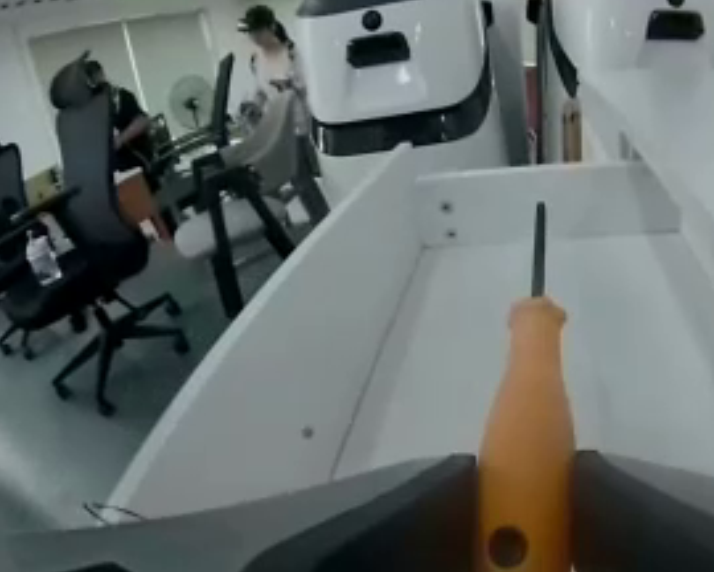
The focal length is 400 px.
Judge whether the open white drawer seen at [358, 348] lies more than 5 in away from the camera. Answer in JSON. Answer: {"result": true}
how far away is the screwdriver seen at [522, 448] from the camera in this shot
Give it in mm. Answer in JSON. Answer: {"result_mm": 98}
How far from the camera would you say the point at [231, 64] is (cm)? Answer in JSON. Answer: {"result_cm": 188.9}
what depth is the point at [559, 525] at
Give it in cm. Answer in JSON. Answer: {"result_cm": 8.8}
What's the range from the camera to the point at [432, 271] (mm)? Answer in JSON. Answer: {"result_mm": 421}
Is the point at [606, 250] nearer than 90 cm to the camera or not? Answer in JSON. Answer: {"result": true}
